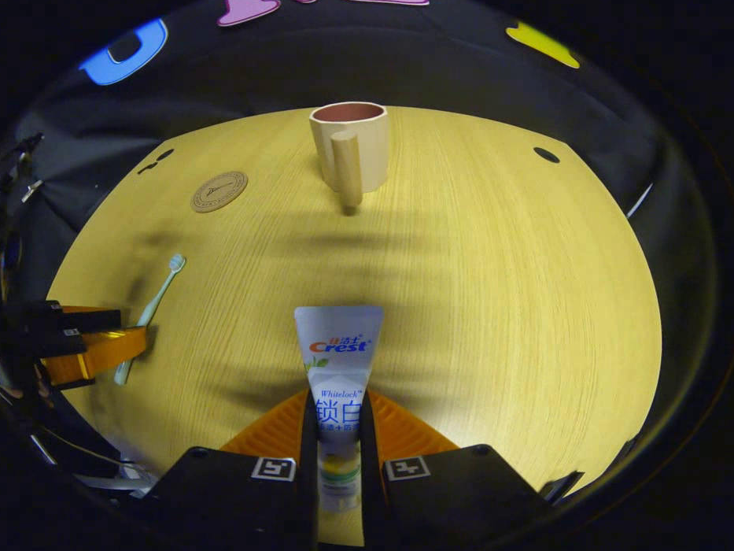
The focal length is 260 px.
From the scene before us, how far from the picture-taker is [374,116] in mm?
231

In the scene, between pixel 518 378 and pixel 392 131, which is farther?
pixel 392 131

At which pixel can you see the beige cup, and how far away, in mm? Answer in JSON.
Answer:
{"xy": [352, 146], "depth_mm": 183}

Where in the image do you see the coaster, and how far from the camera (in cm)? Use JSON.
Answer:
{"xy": [219, 190], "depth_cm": 30.1}

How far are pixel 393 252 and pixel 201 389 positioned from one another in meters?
0.23

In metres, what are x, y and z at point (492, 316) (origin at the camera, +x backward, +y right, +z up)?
(-0.198, 0.111, -0.039)

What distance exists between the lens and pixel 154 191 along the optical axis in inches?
12.97

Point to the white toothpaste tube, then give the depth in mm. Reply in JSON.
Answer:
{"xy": [337, 368], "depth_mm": 120}

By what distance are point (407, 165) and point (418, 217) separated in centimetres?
11.0

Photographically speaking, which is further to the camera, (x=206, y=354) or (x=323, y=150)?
(x=323, y=150)

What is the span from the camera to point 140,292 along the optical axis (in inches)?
8.59

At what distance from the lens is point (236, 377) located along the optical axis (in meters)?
0.17

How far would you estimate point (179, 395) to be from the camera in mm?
161

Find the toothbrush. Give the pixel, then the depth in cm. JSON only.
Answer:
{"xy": [153, 307], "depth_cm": 20.4}

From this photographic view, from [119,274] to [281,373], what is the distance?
0.31 metres

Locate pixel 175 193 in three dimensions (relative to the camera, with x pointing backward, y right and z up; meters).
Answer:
(-0.314, -0.316, 0.163)

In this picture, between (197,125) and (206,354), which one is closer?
(206,354)

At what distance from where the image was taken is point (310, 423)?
0.10 meters

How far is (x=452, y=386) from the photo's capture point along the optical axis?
17.1 centimetres

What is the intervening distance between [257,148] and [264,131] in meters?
0.08

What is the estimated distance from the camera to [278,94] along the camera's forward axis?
39.9 cm
